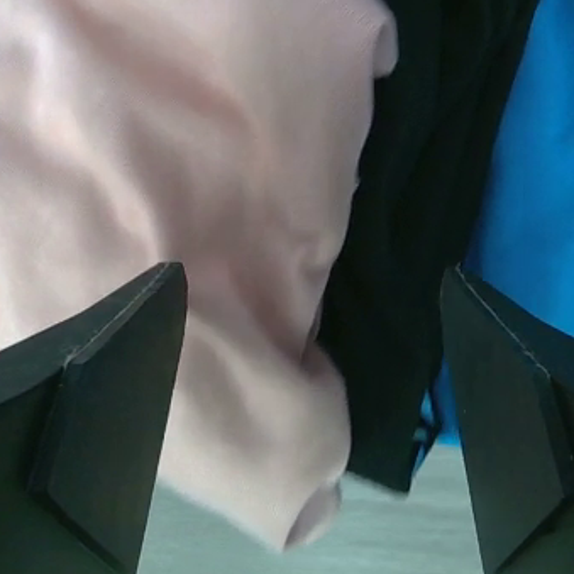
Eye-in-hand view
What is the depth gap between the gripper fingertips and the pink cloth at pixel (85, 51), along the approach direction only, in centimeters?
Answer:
4.5
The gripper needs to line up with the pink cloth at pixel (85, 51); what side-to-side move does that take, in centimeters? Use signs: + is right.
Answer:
-5.4
